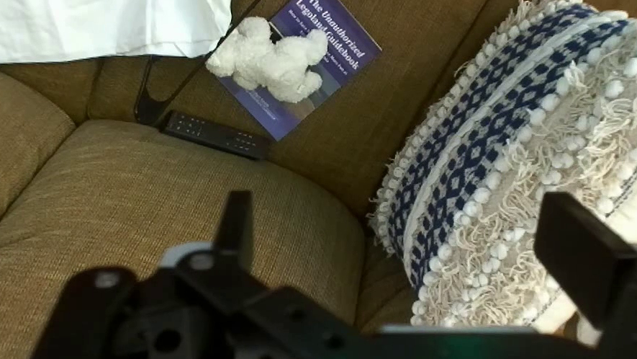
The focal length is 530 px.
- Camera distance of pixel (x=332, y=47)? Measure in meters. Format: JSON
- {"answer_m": 0.834}
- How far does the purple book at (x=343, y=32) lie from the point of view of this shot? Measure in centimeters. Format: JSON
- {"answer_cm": 82.4}
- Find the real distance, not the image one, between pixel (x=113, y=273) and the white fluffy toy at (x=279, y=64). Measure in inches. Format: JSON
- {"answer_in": 27.7}
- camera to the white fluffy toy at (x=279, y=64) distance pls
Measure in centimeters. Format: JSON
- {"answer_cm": 78.4}
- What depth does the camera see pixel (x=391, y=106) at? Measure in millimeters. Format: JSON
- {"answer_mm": 882}
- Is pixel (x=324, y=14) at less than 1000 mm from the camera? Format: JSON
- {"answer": true}
